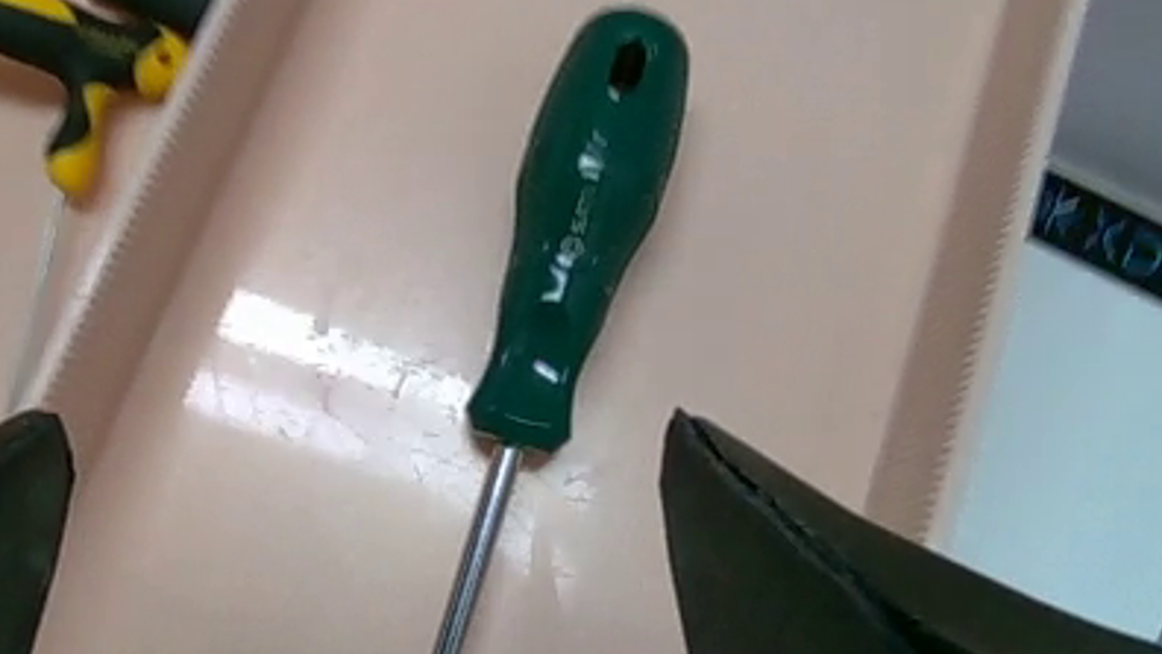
I'd like the real length of the handle at (603, 142), please.
9.4 centimeters
How far away does the handle at (603, 142) sit from the point where this was shot?
23.3 centimeters
Tell me how wide the handle at (603, 142) is.
2.6 centimeters
